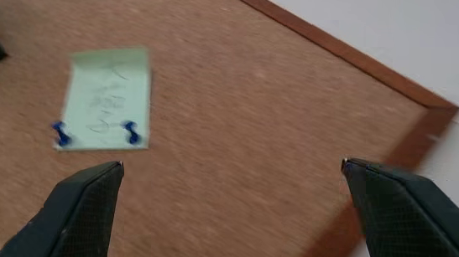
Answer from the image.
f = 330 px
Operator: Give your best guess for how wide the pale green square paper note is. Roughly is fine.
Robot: ~50 millimeters
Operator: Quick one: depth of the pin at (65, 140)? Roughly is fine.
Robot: ~178 millimeters
